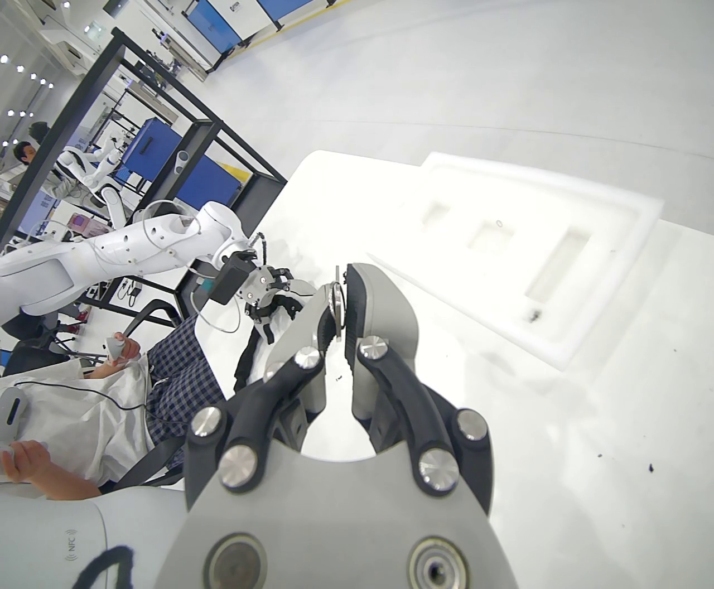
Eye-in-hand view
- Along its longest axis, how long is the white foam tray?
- About 0.303 meters.
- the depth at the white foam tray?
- About 0.311 meters.
